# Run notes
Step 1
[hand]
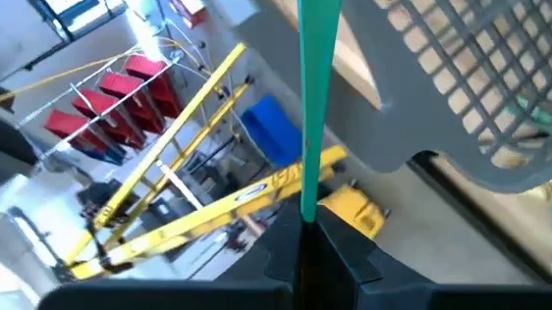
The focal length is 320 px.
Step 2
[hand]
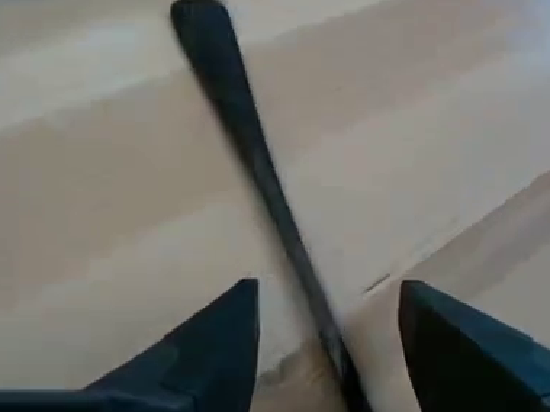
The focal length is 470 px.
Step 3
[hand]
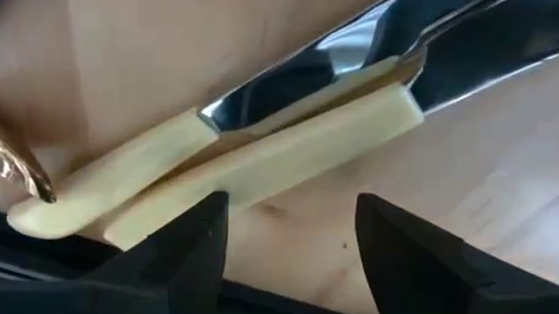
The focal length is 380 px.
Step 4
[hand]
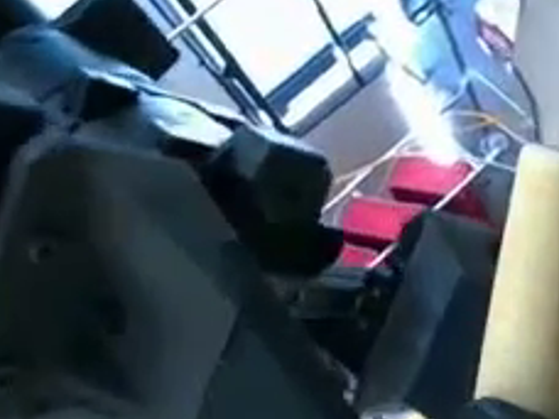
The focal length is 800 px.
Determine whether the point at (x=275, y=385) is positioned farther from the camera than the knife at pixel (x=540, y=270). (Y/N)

Y

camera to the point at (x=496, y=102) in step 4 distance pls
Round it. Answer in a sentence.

The depth of the point at (x=496, y=102) in step 4 is 11ft.

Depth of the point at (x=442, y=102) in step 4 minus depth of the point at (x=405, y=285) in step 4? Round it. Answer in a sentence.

The depth of the point at (x=442, y=102) in step 4 exceeds that of the point at (x=405, y=285) in step 4 by 12ft.

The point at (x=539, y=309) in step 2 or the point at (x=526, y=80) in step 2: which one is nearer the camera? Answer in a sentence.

Of the two, the point at (x=539, y=309) in step 2 and the point at (x=526, y=80) in step 2, the one nearest the camera is the point at (x=539, y=309) in step 2.

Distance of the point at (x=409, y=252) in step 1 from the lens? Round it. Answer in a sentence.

In camera coordinates, the point at (x=409, y=252) in step 1 has a depth of 8ft.

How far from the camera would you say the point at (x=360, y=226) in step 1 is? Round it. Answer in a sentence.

The point at (x=360, y=226) in step 1 lies at roughly 7ft from the camera.

